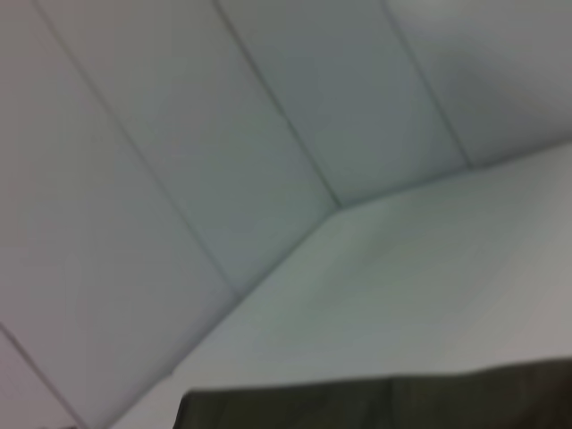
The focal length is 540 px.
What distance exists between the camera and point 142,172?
3.464 feet

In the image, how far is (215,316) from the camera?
3.658ft

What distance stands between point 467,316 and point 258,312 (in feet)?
1.621

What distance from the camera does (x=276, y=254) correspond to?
1.239 m

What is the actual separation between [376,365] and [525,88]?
578mm

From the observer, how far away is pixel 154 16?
1.115 metres

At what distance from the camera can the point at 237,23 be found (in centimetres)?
123.3

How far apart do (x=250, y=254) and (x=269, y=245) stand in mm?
58

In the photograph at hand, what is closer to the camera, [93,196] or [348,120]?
[93,196]

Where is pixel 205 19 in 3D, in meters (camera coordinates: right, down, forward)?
(-0.187, -0.429, 1.190)

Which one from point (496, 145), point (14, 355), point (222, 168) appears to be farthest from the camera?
point (222, 168)

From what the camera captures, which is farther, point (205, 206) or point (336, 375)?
point (205, 206)

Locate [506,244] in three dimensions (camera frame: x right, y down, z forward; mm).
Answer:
(282, 38, 714)

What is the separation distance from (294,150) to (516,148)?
51.4 centimetres

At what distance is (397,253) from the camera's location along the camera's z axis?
893 millimetres

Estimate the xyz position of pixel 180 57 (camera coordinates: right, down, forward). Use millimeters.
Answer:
(-231, -333, 1144)

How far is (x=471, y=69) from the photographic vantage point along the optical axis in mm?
970

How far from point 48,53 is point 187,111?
0.278 metres

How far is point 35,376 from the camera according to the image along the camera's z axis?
0.889 m

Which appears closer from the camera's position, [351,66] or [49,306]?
[49,306]

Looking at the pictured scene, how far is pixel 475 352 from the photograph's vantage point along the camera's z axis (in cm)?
54.7

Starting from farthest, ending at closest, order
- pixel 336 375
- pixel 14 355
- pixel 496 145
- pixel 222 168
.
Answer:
pixel 222 168 > pixel 496 145 > pixel 14 355 > pixel 336 375

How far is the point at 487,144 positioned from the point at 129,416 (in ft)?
2.662
